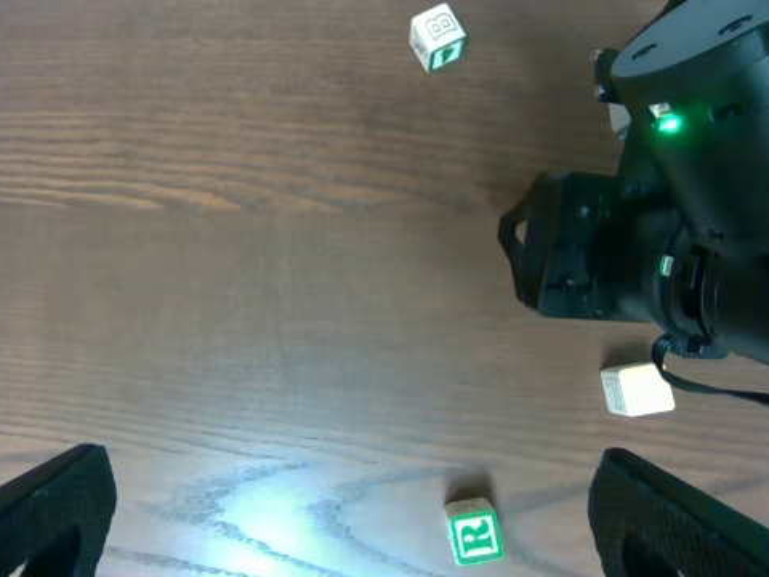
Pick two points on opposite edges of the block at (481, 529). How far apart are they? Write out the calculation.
True size ~ 2.9 cm
Edges: (450, 535), (498, 527)
Size in the image = sqrt((498 - 450)**2 + (535 - 527)**2) = 49 px
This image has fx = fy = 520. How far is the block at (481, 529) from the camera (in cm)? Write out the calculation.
Distance = focal length * true size / size in the image = 520 * 2.9 / 49 = 30.8 cm
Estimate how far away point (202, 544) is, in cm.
35.9
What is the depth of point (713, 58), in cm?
11.5
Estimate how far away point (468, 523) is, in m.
0.32
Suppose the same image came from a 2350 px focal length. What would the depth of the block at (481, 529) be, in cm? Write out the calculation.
Distance = focal length * true size / size in the image = 2350 * 2.9 / 49 = 139.1 cm
